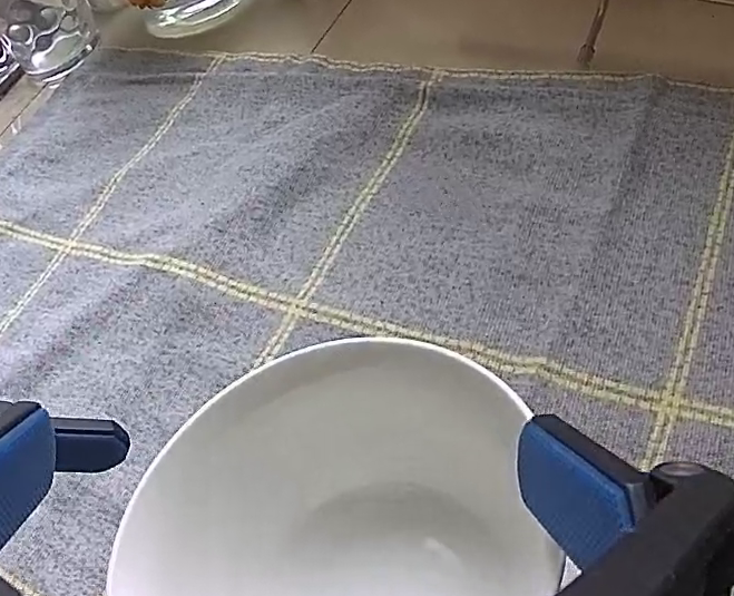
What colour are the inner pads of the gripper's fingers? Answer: The inner pads of the gripper's fingers are blue.
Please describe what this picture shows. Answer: The picture shows a white bowl between the blue and black fingers of a gripper, above a grey cloth with yellowish lines, with clear glass objects on a tiled surface near the upper left.
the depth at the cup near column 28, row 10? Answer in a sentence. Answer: I'd say 48.5 cm.
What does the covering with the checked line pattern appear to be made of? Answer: The covering appears to be made of woven fabric.
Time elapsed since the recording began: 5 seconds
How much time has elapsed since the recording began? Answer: The time elapsed since the recording began is 5 seconds.
